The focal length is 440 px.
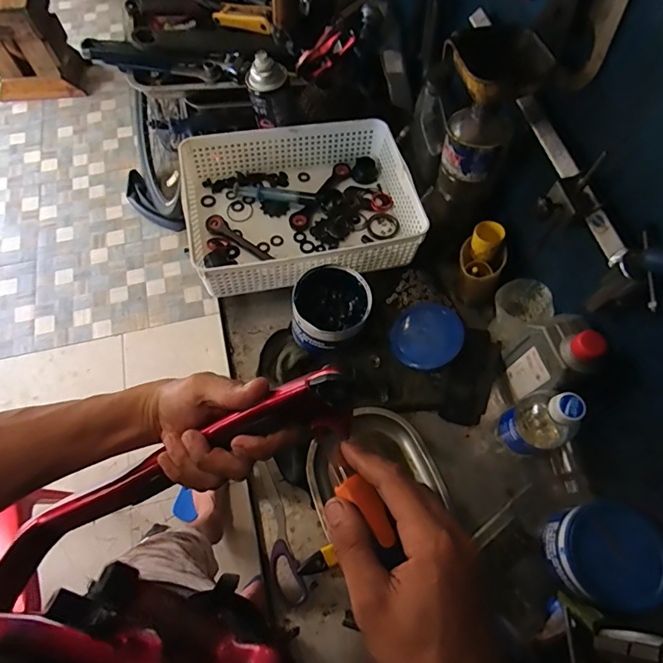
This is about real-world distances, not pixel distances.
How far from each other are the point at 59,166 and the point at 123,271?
694 mm

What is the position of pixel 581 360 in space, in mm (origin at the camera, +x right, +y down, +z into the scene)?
(261, 30, 465)

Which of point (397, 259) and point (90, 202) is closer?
point (397, 259)

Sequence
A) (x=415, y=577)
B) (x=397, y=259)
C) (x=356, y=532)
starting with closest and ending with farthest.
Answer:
(x=415, y=577) < (x=356, y=532) < (x=397, y=259)

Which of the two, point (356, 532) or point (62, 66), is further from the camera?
point (62, 66)

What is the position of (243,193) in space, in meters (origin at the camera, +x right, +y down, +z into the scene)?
(-0.141, -0.221, 0.715)

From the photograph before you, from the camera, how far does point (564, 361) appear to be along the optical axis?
47.9 cm

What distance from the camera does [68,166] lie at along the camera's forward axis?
6.410ft

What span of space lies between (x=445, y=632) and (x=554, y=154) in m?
0.460

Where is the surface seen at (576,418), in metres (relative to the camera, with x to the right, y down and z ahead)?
(0.246, 0.087, 0.447)

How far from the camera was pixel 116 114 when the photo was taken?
6.965ft

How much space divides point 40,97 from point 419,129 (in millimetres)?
2261

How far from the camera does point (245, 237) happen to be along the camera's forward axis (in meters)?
0.690

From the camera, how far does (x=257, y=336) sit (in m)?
0.648

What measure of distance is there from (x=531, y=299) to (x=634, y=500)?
10.51 inches

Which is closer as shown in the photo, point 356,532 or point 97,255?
point 356,532

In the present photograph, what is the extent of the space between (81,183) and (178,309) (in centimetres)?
78.5

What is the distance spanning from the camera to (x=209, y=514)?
1.199 m

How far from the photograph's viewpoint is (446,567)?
0.238 metres

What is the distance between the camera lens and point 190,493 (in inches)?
53.31

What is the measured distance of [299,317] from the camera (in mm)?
573

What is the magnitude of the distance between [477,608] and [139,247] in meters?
1.801

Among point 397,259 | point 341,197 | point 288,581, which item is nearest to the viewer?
point 288,581
